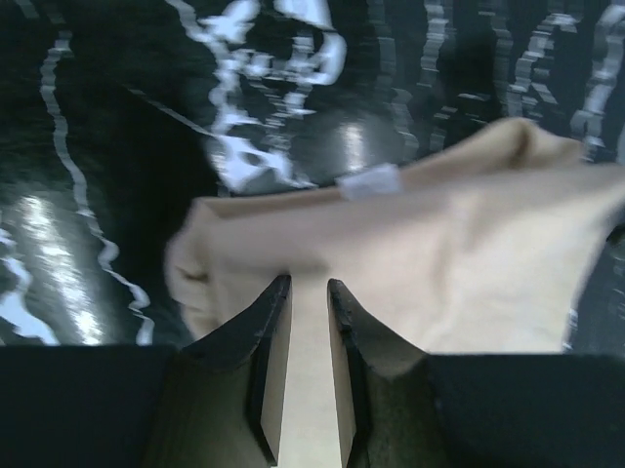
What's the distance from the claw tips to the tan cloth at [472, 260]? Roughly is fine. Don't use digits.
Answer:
four inches
